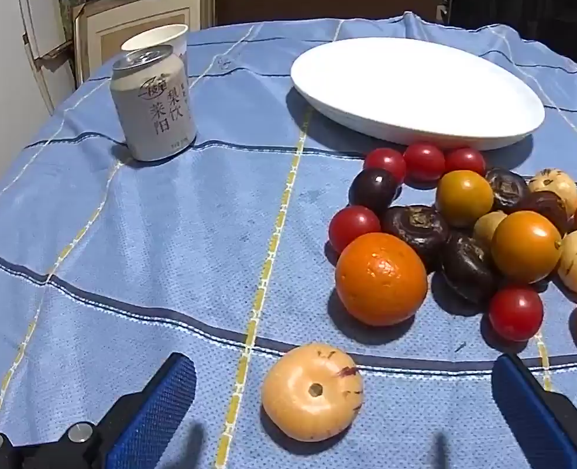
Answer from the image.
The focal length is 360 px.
- Please compare the spot at x=405, y=2 and the spot at x=165, y=88 and say which is nearer to the camera. Tell me briefly.
- Closer: the spot at x=165, y=88
- From this vantage point, how far off is the spot at x=192, y=428 in inches? Tell me briefly.
- Close to 5.7 inches.
- How far is the spot at x=90, y=333 from me, looking through this camera in inches? Tell me briefly.
- It's 7.2 inches away.
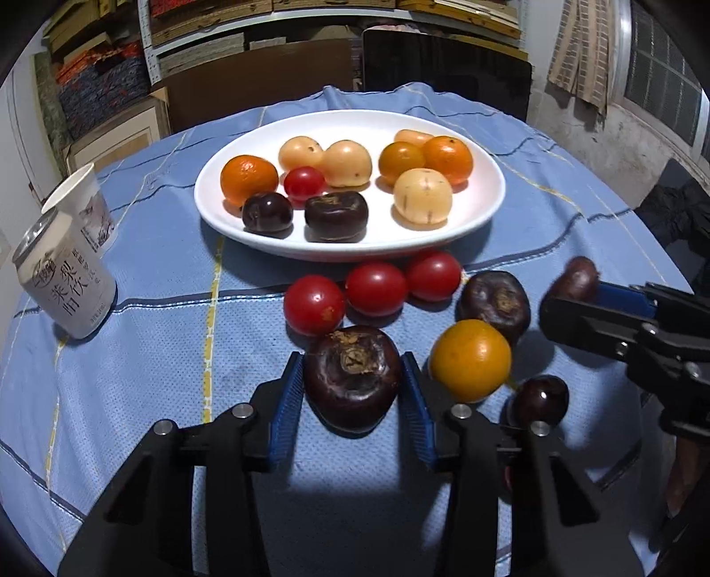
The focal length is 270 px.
- Please compare the spot at x=392, y=317 and the spot at x=384, y=494 and say which is nearer to the camera. Tell me briefly.
- Closer: the spot at x=384, y=494
- From this vantage point, how far off is the spot at x=140, y=215 in inches? Tell me briefly.
- Close to 8.7 inches.
- How far is the spot at x=199, y=161 from me, looking through this camera in inches? Tell me briefly.
- It's 11.5 inches away.
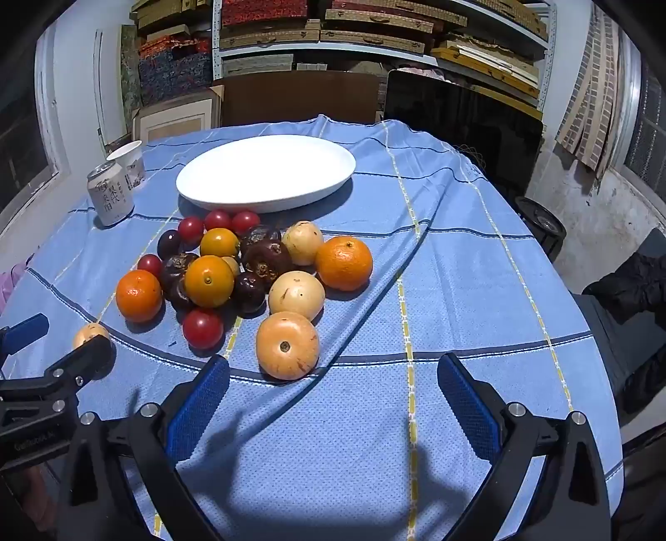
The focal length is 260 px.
- Please compare the spot at x=333, y=150 and the spot at x=324, y=277 and say which is nearer to the camera. Tell me briefly.
- Closer: the spot at x=324, y=277
- From this vantage point, how far off is the spot at x=346, y=330 in inches? Tell me briefly.
- Close to 7.2 inches.
- How far is the spot at x=188, y=115 from me, looking through this camera in inches? Tell me briefly.
- It's 39.8 inches away.
